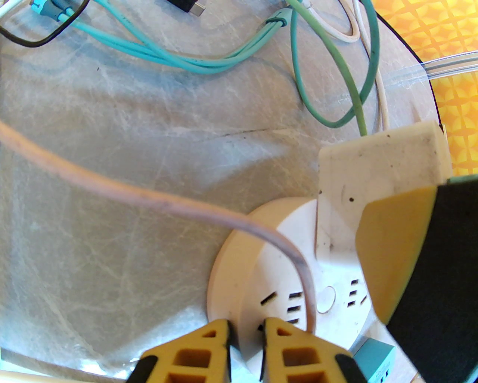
[request] What's the tool-frame vertical offset between the gripper's line and the blocky white plug at (376, 168), in inches?
[reply] 2.3 inches up.
[request] Before grasping the round white socket at (261, 254), should you move the gripper right?
[reply] Yes.
[request] Should you shift left or right to be lined up with the blocky white plug at (376, 168)?
[reply] Right.
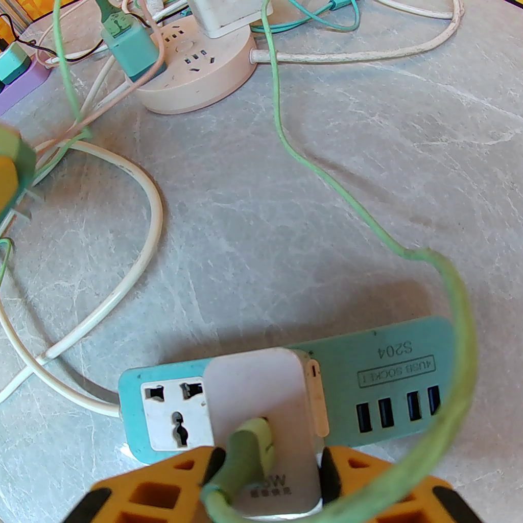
[request] What's the tool-frame vertical offset between the gripper's line and the white charger at (260, 388), in inches?
[reply] 0.7 inches up.
[request] Before grasping the teal power strip at (392, 367), should you move the gripper right?
[reply] Yes.
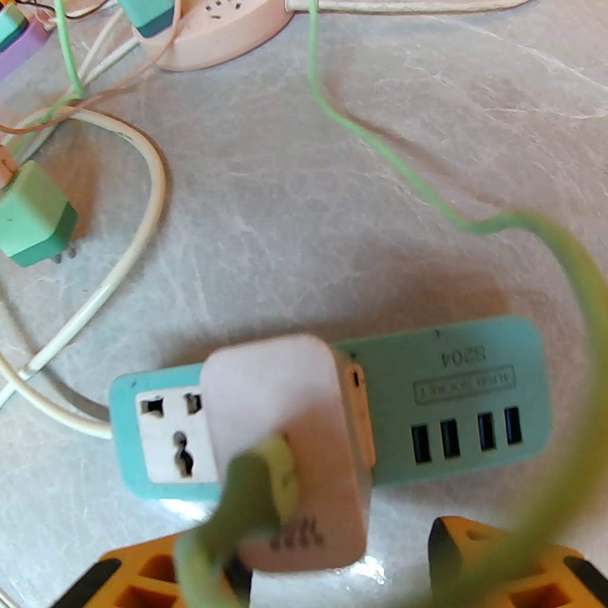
[request] What's the tool-frame vertical offset between the gripper's line and the loose green charger at (29, 216), in inches?
[reply] 2.7 inches up.
[request] Before grasping the loose green charger at (29, 216), should you move the gripper right?
[reply] No.
